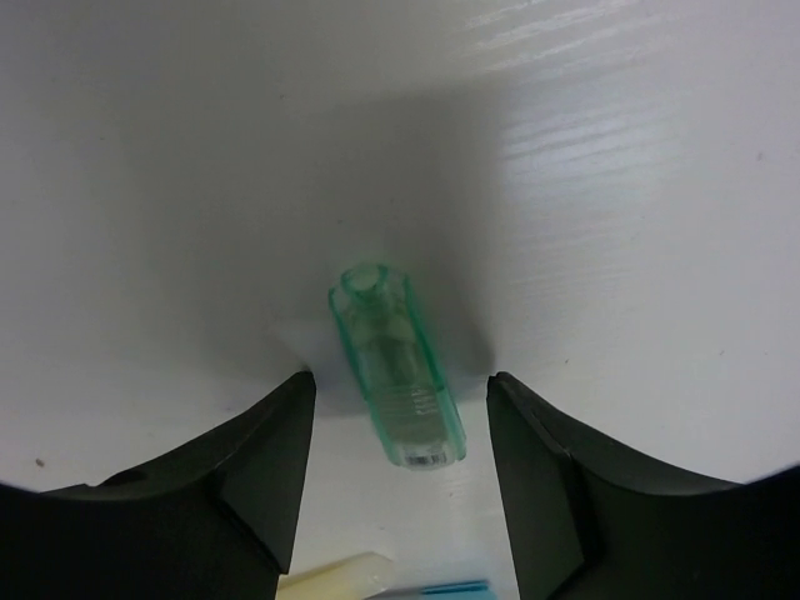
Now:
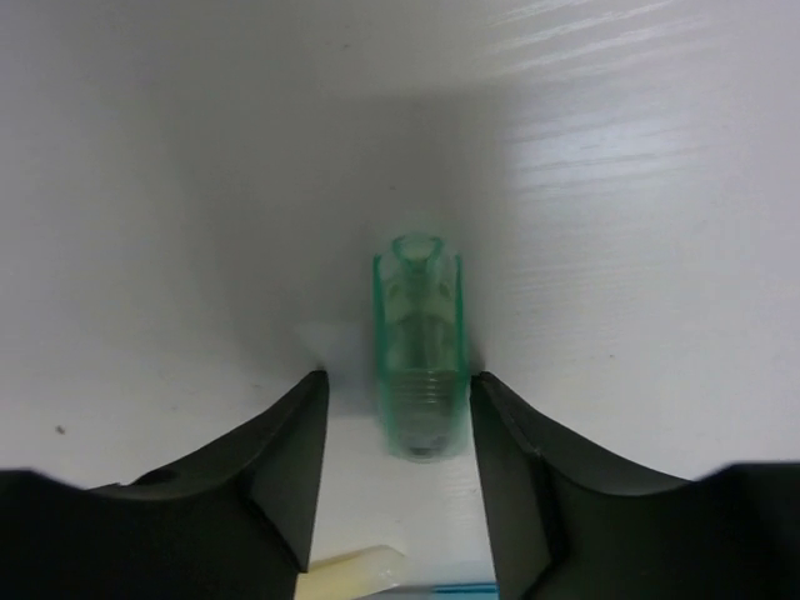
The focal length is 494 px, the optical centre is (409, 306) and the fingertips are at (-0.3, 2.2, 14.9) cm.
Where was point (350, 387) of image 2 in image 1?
[341, 387]
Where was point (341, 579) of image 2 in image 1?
[328, 587]
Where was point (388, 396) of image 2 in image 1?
[375, 408]
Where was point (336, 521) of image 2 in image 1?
[321, 531]
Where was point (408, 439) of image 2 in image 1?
[402, 448]
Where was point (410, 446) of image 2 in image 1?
[405, 455]
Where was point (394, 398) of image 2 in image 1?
[379, 411]
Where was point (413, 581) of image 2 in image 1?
[401, 585]
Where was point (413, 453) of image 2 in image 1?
[408, 461]
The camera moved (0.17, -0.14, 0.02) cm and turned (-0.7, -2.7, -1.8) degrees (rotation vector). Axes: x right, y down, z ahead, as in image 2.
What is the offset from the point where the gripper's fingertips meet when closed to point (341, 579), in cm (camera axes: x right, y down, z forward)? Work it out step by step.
In image 1: (328, 587)
Lens distortion: small
With the camera's turn undone = (328, 587) rotated by (0.7, 2.7, 1.8) degrees = (344, 575)
Parallax in y = 575 - 579 = -4 px, too small to triangulate
Depth by eye ~ 25.2 cm
Right of the camera ~ -3.5 cm
Down from the camera ~ 14.1 cm
From the fingertips = (right, down, depth) - fingertips = (-3.5, 14.1, 25.2) - (-0.3, 2.2, 14.9) = (-3.2, 11.9, 10.3) cm
If I closed now, would that point be between the fingertips? no
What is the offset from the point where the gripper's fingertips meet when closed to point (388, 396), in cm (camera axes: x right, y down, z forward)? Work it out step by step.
In image 1: (375, 408)
Lens distortion: small
With the camera's turn undone = (375, 408) rotated by (0.7, 2.7, 1.8) degrees = (395, 401)
Parallax in x = 395 - 388 = 7 px, too small to triangulate
Depth by eye ~ 13.2 cm
Right of the camera = (x - centre x) * depth / focal length = (388 - 409) * 13.2 / 494 = -0.6 cm
Down from the camera = (y - centre y) * depth / focal length = (396 - 306) * 13.2 / 494 = 2.4 cm
From the fingertips = (right, down, depth) - fingertips = (-0.6, 2.4, 13.2) - (-0.3, 2.2, 14.9) = (-0.3, 0.2, -1.7) cm
If I closed now, would that point be between the fingertips? maybe
